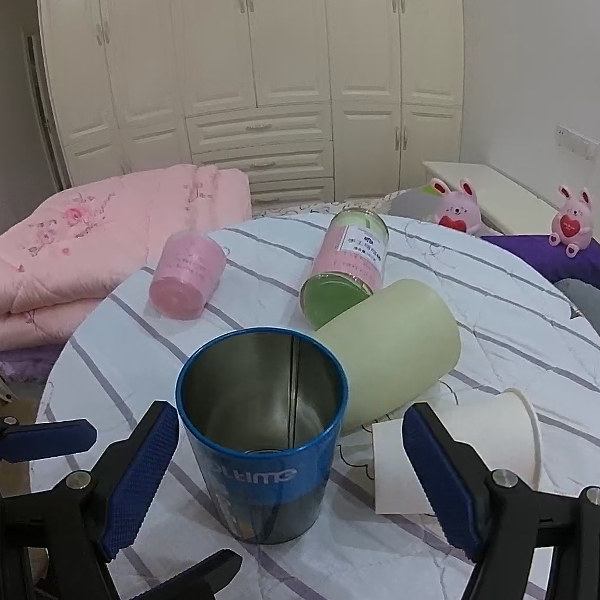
pale green cup position in the image: (x=387, y=353)
the pink cup near (x=186, y=279) width, estimated: 6.1 cm
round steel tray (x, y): Not in view
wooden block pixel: Can't see any wooden block
folded pink quilt position in the image: (x=92, y=259)
white paper cup pixel: (x=501, y=433)
